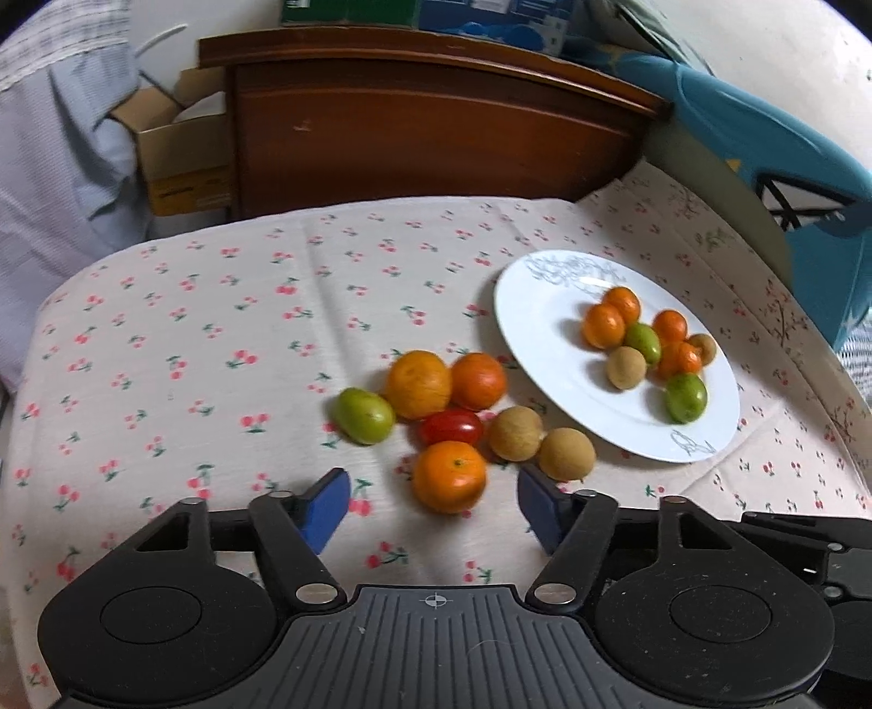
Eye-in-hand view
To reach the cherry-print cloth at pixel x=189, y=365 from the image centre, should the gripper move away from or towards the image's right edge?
Away from.
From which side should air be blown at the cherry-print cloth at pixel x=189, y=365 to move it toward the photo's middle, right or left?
Left.
